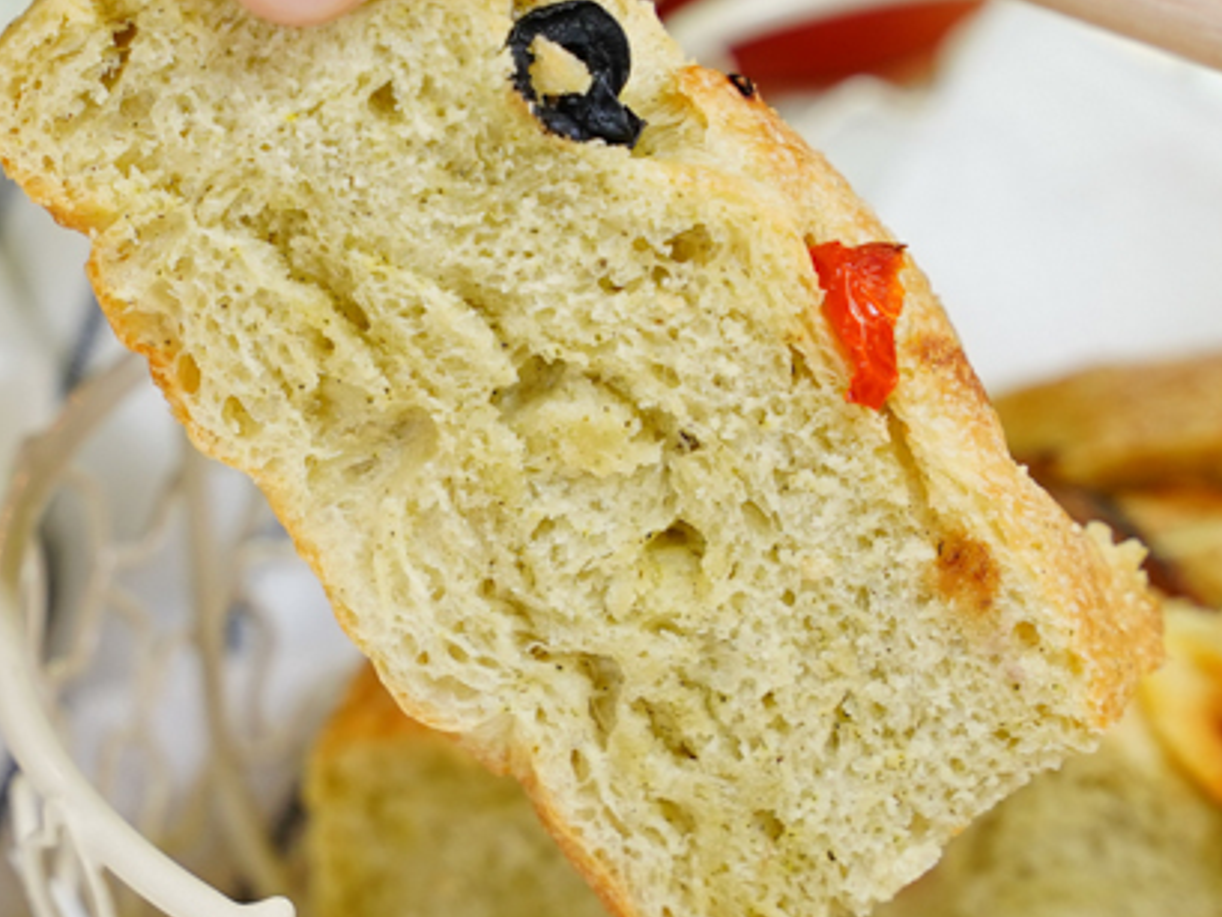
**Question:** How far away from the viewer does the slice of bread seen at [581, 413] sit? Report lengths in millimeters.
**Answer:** 198

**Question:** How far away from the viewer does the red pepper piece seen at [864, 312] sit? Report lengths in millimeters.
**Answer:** 194

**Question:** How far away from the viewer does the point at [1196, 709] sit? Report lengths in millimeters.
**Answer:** 236

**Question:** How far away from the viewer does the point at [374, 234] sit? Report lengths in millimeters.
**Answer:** 196

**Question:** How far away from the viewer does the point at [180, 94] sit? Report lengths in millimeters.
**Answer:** 193

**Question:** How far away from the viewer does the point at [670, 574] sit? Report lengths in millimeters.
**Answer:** 204

